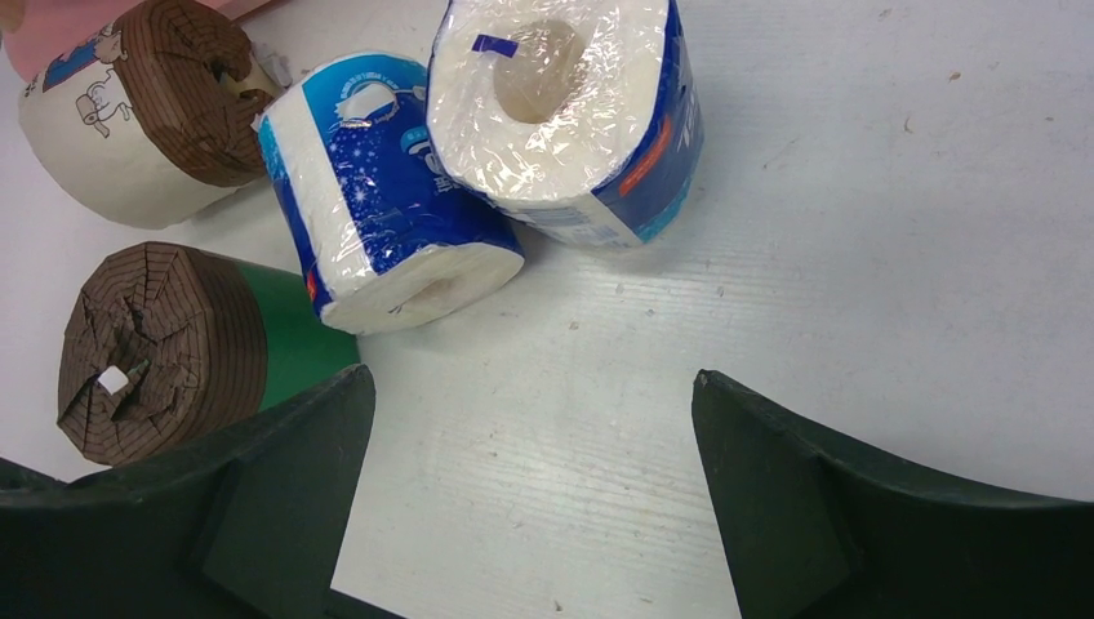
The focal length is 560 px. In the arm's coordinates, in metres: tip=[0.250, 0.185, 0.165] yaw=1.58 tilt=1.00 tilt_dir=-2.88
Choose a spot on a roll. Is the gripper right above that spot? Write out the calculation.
Roll: at (408, 248)
Where the gripper would land: (646, 365)
Error right in the image: about -0.085 m
Error up in the image: about 0.052 m
Image right, in the arm's axes = (cos(yaw), sin(yaw)) = (cos(1.58), sin(1.58)) = (-0.009, 1.000)
Image up, in the arm's axes = (-sin(yaw), cos(yaw)) = (-1.000, -0.009)
Move = error right * image right + error up * image up = -0.085 * (-0.009, 1.000) + 0.052 * (-1.000, -0.009) = (-0.051, -0.085) m
Target = tip + move = (0.250, 0.185) + (-0.051, -0.085) = (0.199, 0.100) m
Distance to move = sqrt((-0.051)^2 + (-0.085)^2) = 0.099 m
Lined up (within 0.02 m)? 0.099 >= 0.02, so no
